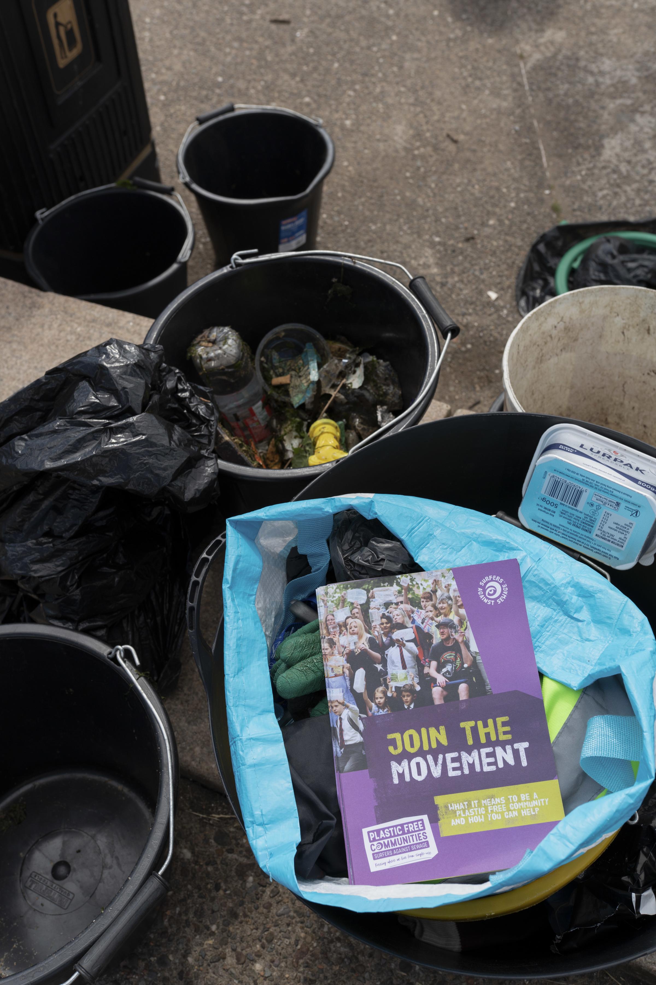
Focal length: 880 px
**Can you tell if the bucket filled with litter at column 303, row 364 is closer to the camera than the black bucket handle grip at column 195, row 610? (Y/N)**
N

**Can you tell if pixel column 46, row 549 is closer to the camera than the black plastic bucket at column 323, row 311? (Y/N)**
Y

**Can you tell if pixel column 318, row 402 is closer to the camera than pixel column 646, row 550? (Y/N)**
N

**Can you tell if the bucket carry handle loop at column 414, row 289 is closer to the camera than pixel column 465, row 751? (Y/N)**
N

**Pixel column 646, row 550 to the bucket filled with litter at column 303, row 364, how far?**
About 45.0 cm

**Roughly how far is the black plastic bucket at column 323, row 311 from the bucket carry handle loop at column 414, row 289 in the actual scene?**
About 13.8 cm

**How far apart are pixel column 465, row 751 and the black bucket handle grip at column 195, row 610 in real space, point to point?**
About 22.7 cm

